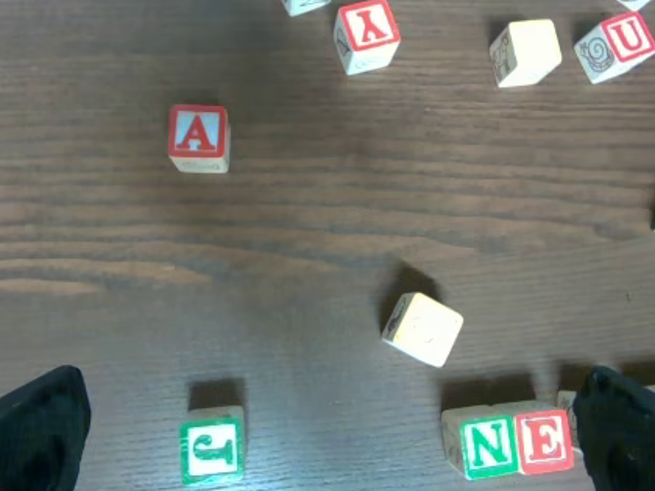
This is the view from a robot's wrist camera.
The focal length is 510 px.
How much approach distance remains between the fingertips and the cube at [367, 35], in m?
The cube at [367, 35]: 0.243 m.
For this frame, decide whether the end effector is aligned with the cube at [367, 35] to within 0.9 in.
no
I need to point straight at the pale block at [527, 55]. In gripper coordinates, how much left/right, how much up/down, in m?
Move the gripper 0.121 m right and 0.026 m up.
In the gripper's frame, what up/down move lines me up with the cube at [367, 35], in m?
The gripper's vertical error to the cube at [367, 35], expressed in its own frame, is 0.038 m up.
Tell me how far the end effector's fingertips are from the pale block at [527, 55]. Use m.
I estimate 0.277 m.
